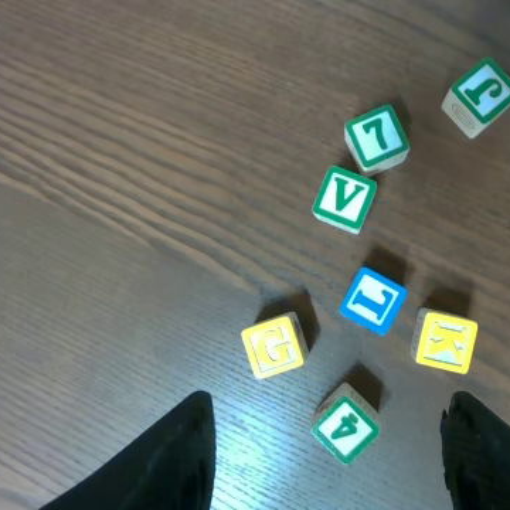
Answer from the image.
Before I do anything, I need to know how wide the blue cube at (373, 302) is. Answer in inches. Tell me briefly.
The width of the blue cube at (373, 302) is 1.2 inches.
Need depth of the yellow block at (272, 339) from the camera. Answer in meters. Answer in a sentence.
From the viewpoint of this photo, the yellow block at (272, 339) is 0.265 meters away.
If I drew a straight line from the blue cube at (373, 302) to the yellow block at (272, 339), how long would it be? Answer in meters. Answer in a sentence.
Measured point to point, the blue cube at (373, 302) and the yellow block at (272, 339) are 0.061 meters apart.
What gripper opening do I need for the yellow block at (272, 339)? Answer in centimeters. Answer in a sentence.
The span of the yellow block at (272, 339) from edge to edge is 3.2 centimeters.
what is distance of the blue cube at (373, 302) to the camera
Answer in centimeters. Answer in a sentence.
The blue cube at (373, 302) is at a depth of 26.2 centimeters.
